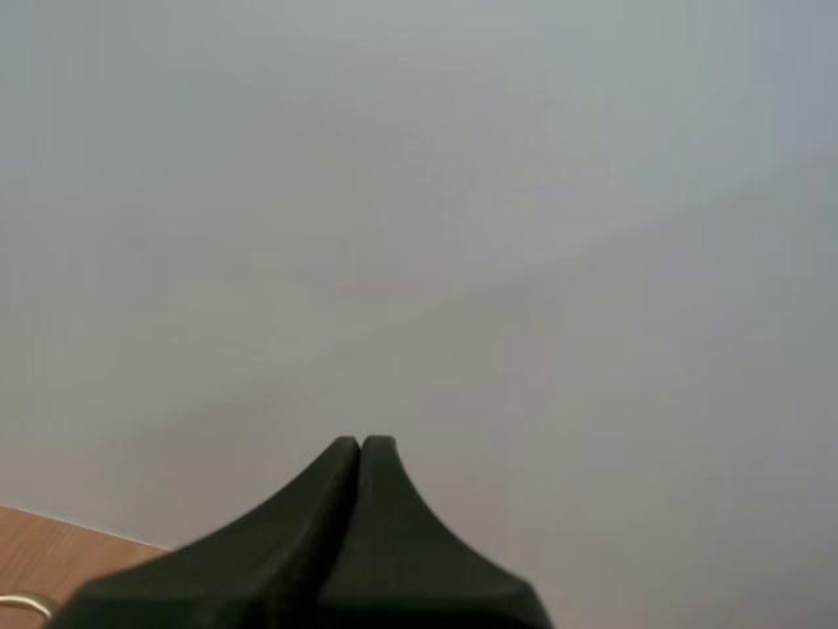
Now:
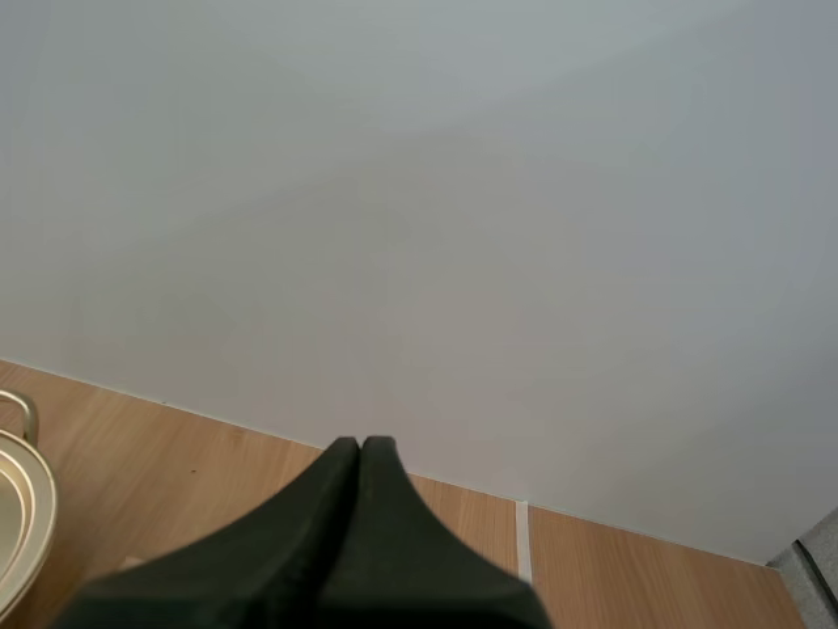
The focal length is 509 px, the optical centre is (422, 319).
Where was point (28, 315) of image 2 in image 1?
[70, 478]
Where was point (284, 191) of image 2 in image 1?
[306, 365]
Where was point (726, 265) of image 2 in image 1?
out of view
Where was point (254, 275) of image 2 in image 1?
[284, 444]
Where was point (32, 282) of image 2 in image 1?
[70, 449]
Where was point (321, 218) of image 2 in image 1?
[348, 389]
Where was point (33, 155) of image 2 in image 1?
[58, 340]
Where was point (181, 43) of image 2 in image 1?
[185, 232]
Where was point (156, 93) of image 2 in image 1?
[166, 279]
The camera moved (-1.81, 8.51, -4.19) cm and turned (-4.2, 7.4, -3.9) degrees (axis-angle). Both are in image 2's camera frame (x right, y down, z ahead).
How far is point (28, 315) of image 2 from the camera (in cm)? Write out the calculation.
Same point in image 1: (70, 478)
Lens distortion: small
Without the rotation = (70, 478) rotated by (4.2, -7.4, 3.9) degrees = (-39, 424)
Disparity in y = 424 - 315 = 109 px
Pixels from centre = 424 - 319 = 105 px
Depth = (focal length · move down - pixels from centre · move ahead) / disparity = (509 · 8.51 - 105 · (-4.19)) / 109 = (4331.59 - (-439.95)) / 109 = 4771.54 / 109 = 43.8 cm
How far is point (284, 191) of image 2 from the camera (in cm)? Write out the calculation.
Same point in image 1: (306, 365)
Lens distortion: small
Without the rotation = (306, 365) rotated by (4.2, -7.4, 3.9) degrees = (233, 318)
Disparity in y = 318 - 191 = 127 px
Pixels from centre = 318 - 319 = -1 px
Depth = (focal length · move down - pixels from centre · move ahead) / disparity = (509 · 8.51 - (-1) · (-4.19)) / 127 = (4331.59 - 4.19) / 127 = 4327.4 / 127 = 34.1 cm
